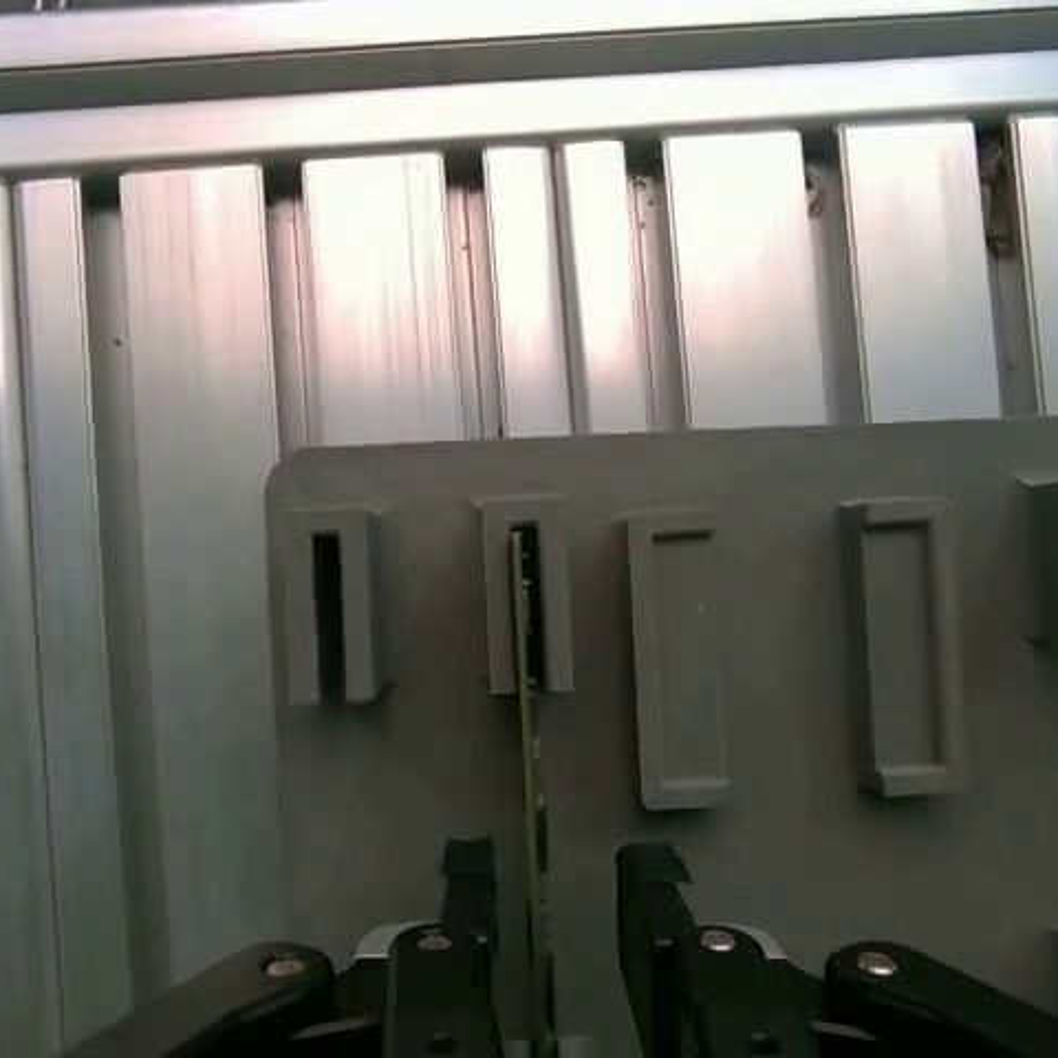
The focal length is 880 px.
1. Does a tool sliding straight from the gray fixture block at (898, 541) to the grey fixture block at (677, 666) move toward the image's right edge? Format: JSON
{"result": "no"}
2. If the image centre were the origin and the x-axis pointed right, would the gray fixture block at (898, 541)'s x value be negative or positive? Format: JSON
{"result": "positive"}
